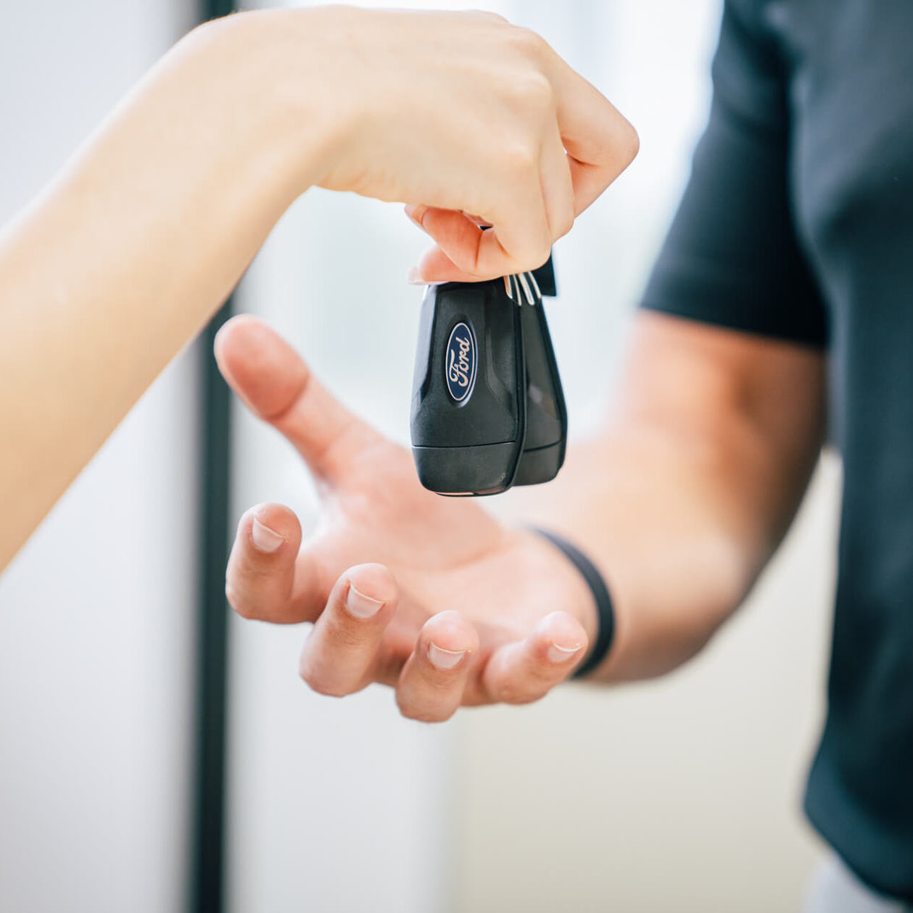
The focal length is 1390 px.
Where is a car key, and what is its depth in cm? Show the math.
Location: (469, 389)
Edges: (465, 493), (473, 283)
Span in pixels = sqrt((473 - 465)**2 + (493 - 283)**2) = 210 px
Real span ~ 6.9 cm
Distance from the camera = focal length * real span / span in pixels = 1390 * 6.9 / 210 = 45.7 cm
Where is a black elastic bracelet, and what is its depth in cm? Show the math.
Location: (598, 598)
Edges: (560, 536), (603, 658)
Span in pixels = sqrt((603 - 560)**2 + (658 - 536)**2) = 129 px
Real span ~ 5.6 cm
Distance from the camera = focal length * real span / span in pixels = 1390 * 5.6 / 129 = 60.3 cm
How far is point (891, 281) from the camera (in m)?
0.61
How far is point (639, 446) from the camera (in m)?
0.72
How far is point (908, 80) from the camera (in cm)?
60.4
